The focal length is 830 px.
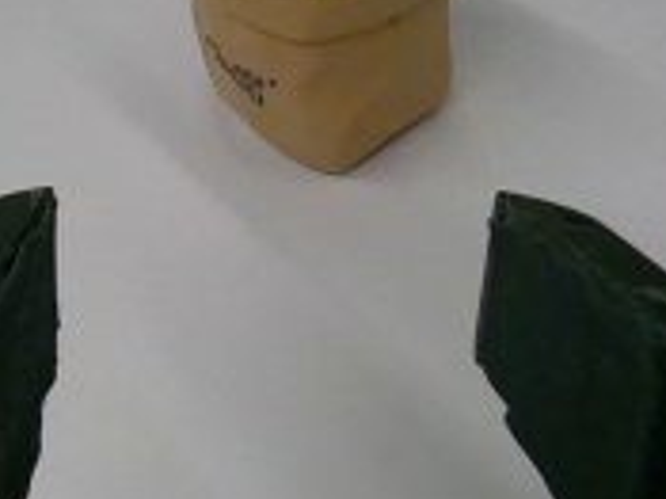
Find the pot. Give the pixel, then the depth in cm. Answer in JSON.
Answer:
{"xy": [325, 17], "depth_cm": 21.0}

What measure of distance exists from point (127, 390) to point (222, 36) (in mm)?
106

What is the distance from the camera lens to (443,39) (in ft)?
0.82

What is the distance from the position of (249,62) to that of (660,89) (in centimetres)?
12.7

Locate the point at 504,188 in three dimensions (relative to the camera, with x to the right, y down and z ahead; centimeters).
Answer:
(4.9, -1.8, 25.3)

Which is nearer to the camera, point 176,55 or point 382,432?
point 382,432

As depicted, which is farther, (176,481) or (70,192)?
(70,192)

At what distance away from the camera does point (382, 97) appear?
0.797 ft

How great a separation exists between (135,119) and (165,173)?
29 millimetres

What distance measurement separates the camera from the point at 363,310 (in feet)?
0.77

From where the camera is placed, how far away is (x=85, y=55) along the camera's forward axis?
0.31 meters

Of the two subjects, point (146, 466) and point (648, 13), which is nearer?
point (146, 466)

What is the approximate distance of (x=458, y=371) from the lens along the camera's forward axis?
0.22 metres

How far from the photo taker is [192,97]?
287 mm

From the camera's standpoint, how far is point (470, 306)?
0.766 ft

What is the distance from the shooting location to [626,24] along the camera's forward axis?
288mm

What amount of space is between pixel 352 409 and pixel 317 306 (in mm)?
31

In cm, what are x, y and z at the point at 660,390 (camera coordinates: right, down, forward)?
(2.7, 1.2, 7.7)
